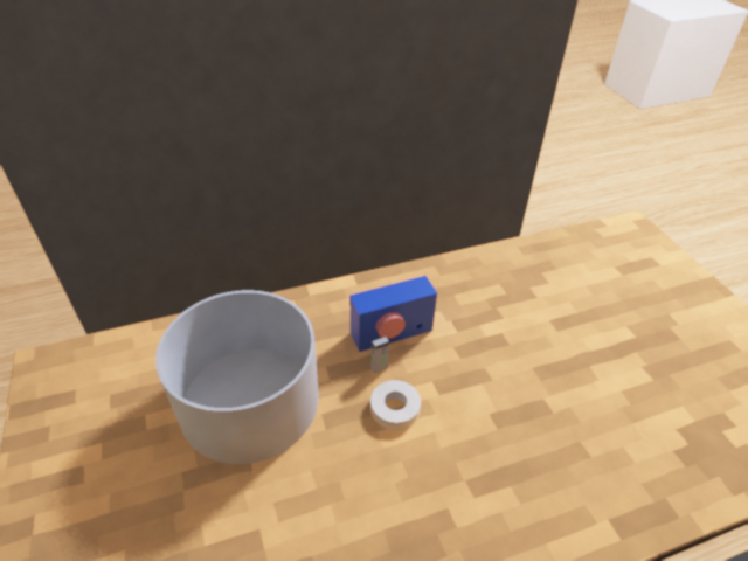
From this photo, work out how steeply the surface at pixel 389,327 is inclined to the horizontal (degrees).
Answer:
89 deg
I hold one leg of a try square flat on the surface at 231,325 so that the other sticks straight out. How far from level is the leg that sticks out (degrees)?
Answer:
1 deg
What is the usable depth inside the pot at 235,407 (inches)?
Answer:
4.7 inches
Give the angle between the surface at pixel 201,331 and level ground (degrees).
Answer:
89 deg
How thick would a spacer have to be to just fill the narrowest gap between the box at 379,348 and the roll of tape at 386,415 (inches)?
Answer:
1.3 inches
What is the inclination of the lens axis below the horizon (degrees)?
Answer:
43 deg
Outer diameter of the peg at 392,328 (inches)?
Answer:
1.7 inches
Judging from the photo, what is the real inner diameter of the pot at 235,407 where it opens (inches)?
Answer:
7.4 inches
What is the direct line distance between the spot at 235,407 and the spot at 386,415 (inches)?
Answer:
8.4 inches
